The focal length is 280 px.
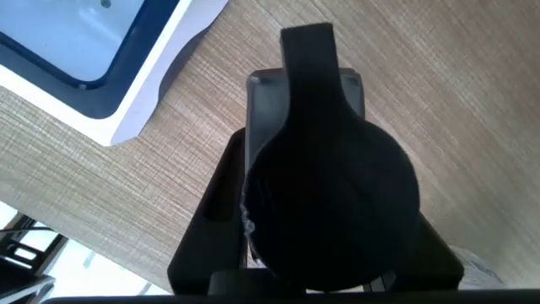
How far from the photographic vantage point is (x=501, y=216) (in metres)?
0.23

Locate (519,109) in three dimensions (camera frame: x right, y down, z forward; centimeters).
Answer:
(18.5, -3.1, 20.1)

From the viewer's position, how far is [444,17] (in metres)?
0.17

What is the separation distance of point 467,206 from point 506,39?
12.5 cm

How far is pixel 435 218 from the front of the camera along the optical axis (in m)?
0.22

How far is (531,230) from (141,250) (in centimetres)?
31.8

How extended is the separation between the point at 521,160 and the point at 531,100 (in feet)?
0.15

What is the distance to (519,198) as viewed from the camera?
0.22 meters

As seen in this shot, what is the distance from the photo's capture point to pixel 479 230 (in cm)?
22.7

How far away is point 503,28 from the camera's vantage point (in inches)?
7.21

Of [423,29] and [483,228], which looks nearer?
[423,29]

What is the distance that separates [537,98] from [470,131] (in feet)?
0.18

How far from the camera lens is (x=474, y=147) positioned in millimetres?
205

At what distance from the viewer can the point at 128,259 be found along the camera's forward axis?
197 millimetres

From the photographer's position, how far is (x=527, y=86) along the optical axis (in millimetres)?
197

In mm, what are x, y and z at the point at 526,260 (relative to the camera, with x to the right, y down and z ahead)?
(229, 97, 243)

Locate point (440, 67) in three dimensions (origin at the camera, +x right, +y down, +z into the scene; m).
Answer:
(0.116, -0.057, 0.185)

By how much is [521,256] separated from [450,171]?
120mm
